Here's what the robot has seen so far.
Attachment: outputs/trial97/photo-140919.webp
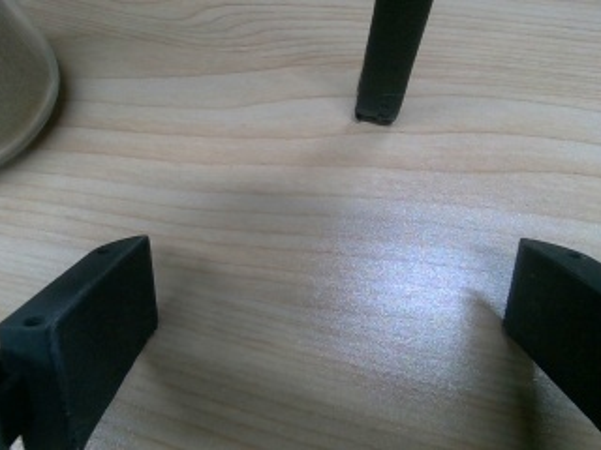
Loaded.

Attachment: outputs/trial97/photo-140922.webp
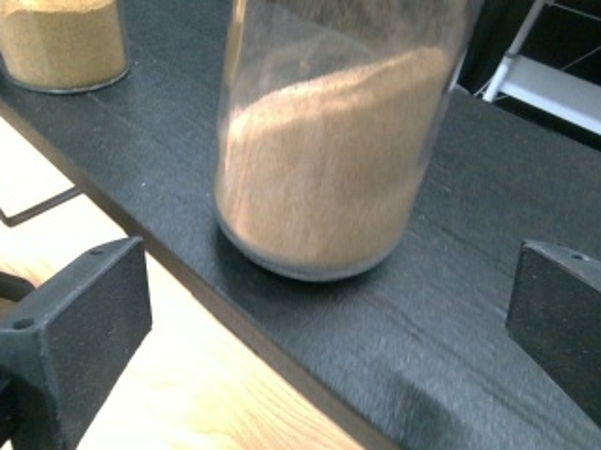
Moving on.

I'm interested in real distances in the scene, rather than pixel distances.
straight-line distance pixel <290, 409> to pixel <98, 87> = 26 cm
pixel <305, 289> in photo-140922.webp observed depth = 14 cm
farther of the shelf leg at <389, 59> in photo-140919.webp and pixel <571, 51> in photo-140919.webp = pixel <571, 51> in photo-140919.webp
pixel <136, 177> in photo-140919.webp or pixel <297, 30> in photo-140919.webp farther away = pixel <297, 30> in photo-140919.webp
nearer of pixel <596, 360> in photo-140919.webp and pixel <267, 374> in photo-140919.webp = pixel <596, 360> in photo-140919.webp
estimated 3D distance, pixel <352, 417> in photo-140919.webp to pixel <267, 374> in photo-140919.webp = 3 cm
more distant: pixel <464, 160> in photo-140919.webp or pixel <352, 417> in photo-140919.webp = pixel <464, 160> in photo-140919.webp
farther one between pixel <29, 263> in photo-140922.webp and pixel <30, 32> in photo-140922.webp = pixel <29, 263> in photo-140922.webp
